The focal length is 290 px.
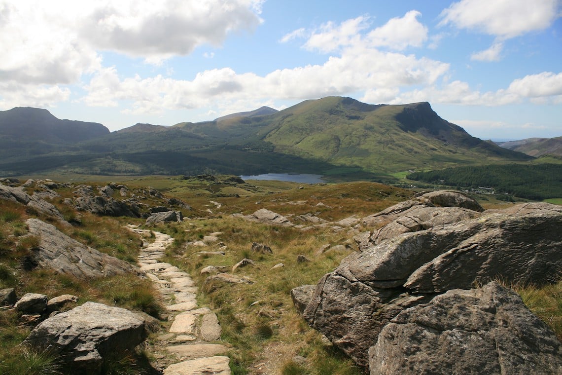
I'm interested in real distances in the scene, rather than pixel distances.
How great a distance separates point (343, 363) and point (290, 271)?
25.8ft

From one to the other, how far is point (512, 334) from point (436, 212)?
1262 cm

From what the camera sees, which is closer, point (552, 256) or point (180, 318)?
point (552, 256)

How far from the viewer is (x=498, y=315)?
6125mm

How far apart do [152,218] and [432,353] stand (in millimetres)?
37834

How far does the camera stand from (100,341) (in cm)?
710

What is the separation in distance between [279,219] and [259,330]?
30.0m

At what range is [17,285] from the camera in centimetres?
954

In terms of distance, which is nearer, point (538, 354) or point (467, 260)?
point (538, 354)

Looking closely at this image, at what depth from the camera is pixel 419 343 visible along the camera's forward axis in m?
6.21

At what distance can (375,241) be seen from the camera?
16781mm

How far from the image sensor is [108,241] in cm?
2028

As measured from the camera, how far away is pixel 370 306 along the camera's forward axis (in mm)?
8258

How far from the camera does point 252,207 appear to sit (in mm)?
71312

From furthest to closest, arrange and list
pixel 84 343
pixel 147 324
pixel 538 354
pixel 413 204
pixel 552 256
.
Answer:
pixel 413 204 > pixel 147 324 > pixel 552 256 > pixel 84 343 > pixel 538 354

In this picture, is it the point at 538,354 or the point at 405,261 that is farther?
the point at 405,261

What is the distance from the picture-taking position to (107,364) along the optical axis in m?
6.99

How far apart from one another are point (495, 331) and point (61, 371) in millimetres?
9430

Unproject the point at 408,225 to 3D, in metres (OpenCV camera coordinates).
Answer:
(7.32, 2.20, 16.55)

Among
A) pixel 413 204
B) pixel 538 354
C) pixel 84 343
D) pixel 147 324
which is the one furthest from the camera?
pixel 413 204

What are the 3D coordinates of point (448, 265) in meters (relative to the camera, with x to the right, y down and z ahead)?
(4.77, 2.23, 8.21)

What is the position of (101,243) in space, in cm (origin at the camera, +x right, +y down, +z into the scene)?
(-1187, 373, 1902)

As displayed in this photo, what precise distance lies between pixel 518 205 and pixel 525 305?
13095 mm
